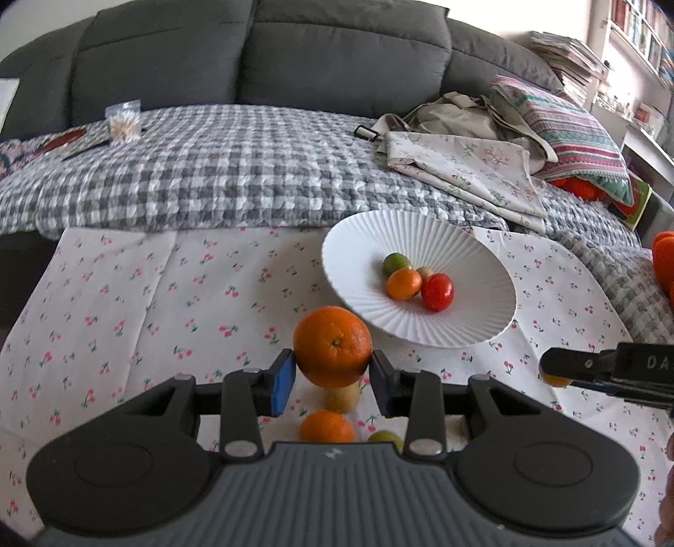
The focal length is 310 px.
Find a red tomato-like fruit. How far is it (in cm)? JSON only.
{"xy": [437, 291], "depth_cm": 30.2}
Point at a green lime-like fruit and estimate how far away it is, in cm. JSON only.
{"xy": [396, 263], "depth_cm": 33.5}
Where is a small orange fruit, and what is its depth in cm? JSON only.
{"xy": [403, 284], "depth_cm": 30.8}
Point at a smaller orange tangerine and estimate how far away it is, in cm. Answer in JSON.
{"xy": [327, 426], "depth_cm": 19.1}
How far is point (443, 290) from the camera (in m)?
0.301
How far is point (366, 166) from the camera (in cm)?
45.3
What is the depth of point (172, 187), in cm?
36.5
